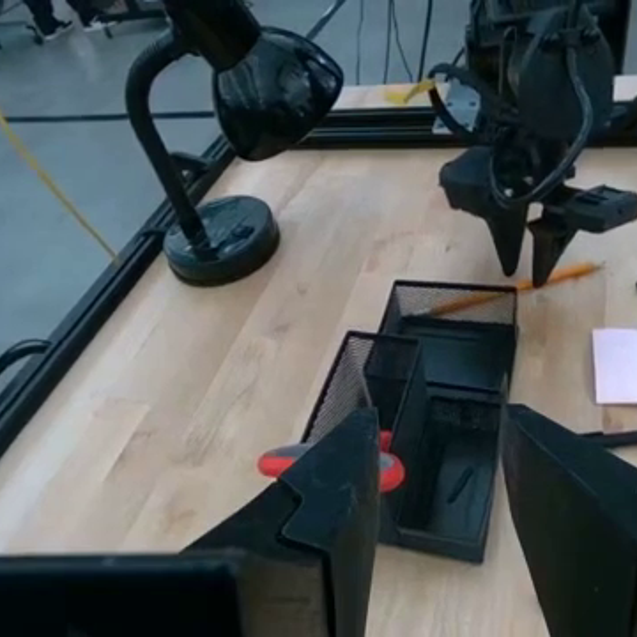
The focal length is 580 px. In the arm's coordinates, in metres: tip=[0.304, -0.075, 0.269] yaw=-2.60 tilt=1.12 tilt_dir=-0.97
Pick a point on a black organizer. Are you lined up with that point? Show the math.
Black organizer: at (453, 400)
Where the gripper would land if it went straight down: below the image
Offset right in the image ≈ 0.012 m
Offset up in the image ≈ 0.189 m
Image right, in the arm's axes = (cos(yaw), sin(yaw)) = (cos(-2.60), sin(-2.60)) = (-0.857, -0.516)
Image up, in the arm's axes = (-sin(yaw), cos(yaw)) = (0.516, -0.857)
Move = offset right * image right + offset up * image up = 0.012 * (-0.857, -0.516) + 0.189 * (0.516, -0.857) = (0.087, -0.168) m
New position = tip + move = (0.304, -0.075) + (0.087, -0.168) = (0.391, -0.243) m
Distance to move = sqrt(0.087^2 + (-0.168)^2) = 0.189 m
Lined up (within 0.02 m)? 0.189 >= 0.02, so no
